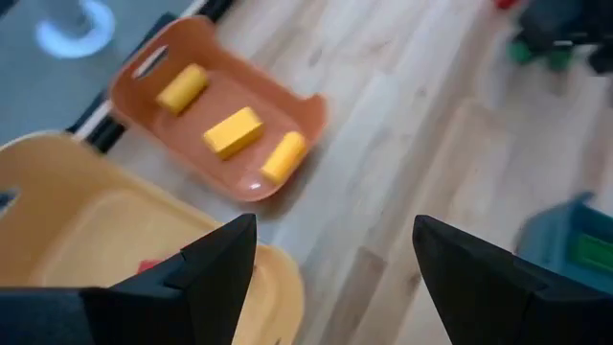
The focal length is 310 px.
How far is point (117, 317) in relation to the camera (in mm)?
38

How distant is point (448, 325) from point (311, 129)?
299 millimetres

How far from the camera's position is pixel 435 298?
9.4 cm

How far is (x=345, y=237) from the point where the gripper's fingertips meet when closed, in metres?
0.267

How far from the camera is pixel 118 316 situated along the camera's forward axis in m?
0.039

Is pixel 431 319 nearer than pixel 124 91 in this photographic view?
No

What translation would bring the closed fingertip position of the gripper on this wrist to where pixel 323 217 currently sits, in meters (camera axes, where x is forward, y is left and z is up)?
(0.264, -0.007, -0.031)

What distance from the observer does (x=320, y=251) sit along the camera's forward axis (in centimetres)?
36.2

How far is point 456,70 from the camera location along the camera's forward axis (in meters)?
0.451

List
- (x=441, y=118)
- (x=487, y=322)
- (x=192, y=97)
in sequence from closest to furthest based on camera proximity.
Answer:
(x=487, y=322), (x=192, y=97), (x=441, y=118)

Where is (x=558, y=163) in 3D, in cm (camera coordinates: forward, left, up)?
(42.4, -34.5, 1.7)

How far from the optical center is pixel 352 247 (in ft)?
1.202

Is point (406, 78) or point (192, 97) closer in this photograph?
point (192, 97)

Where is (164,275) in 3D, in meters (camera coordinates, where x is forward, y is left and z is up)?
(0.062, 0.029, -0.020)

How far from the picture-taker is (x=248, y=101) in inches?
15.74

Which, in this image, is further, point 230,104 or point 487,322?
point 230,104

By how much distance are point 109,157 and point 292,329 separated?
299mm

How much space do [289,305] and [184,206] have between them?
131 mm

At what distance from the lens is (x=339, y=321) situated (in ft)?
1.122

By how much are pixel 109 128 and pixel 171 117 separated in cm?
7.0

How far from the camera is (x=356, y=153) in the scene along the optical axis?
400 millimetres

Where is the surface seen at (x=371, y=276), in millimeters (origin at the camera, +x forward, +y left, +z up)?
(359, -72, -117)

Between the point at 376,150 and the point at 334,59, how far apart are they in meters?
0.144

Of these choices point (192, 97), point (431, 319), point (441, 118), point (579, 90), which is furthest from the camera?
point (579, 90)

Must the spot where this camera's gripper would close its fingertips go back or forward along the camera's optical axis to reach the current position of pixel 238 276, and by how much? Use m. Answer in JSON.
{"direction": "back", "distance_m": 0.025}

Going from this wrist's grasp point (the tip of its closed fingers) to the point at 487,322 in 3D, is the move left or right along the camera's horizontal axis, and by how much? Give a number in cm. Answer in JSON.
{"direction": "right", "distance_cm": 3.1}

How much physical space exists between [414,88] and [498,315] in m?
0.412
